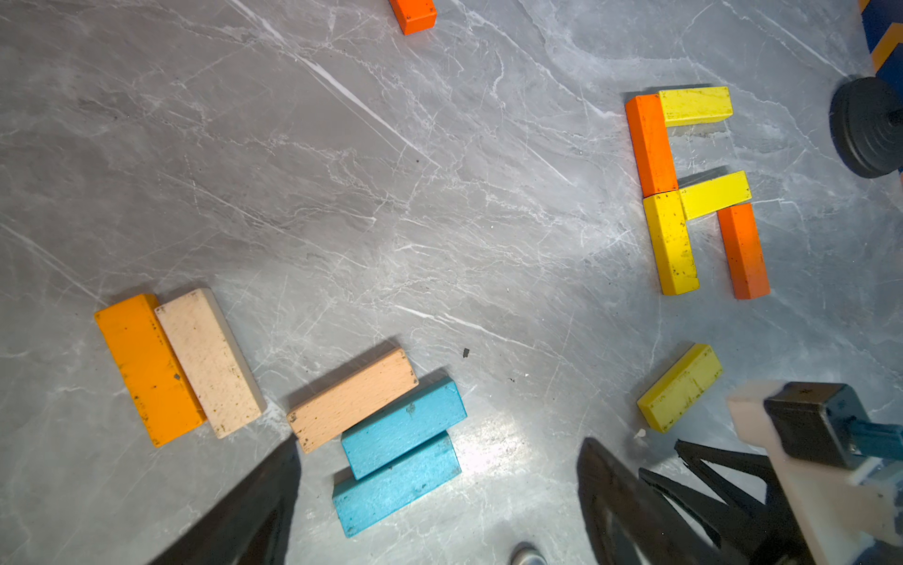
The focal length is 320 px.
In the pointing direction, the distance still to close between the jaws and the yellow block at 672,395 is 15 cm.
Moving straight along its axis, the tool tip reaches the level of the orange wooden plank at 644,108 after 27 cm.
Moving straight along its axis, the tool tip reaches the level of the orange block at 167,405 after 8 cm.
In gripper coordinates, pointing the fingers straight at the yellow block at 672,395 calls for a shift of 21 cm right and 13 cm down.
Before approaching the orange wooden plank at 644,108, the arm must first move 19 cm right and 9 cm up.
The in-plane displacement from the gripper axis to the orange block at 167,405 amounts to 17 cm left and 7 cm down.
